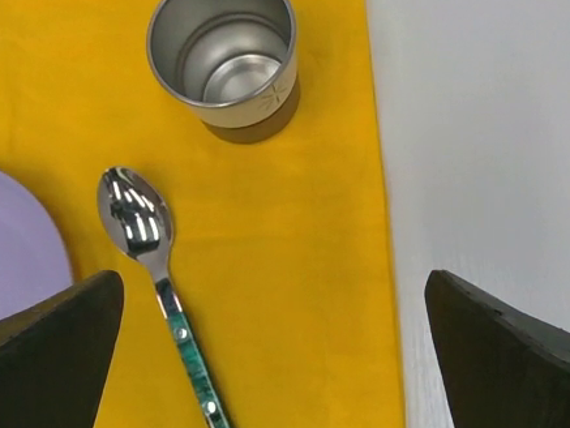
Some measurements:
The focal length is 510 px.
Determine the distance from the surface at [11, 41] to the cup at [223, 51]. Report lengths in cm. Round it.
17

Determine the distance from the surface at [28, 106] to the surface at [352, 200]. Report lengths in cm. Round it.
24

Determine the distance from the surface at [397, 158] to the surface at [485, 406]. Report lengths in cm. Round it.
22

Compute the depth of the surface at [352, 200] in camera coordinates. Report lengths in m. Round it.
0.32

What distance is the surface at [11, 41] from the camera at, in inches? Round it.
14

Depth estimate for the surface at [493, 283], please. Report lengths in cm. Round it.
30

